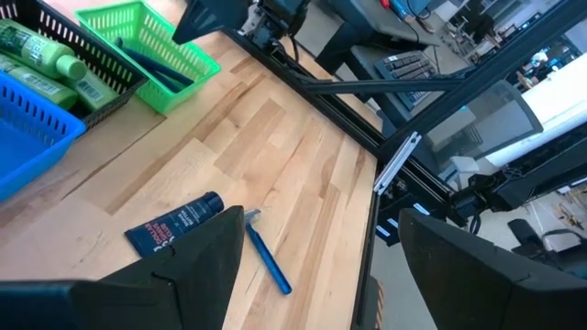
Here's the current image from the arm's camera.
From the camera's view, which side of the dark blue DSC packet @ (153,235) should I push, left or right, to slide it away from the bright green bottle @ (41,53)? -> left
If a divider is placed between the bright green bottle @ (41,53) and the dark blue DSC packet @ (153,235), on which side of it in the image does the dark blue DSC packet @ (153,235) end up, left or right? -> right
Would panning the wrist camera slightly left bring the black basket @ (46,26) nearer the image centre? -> yes
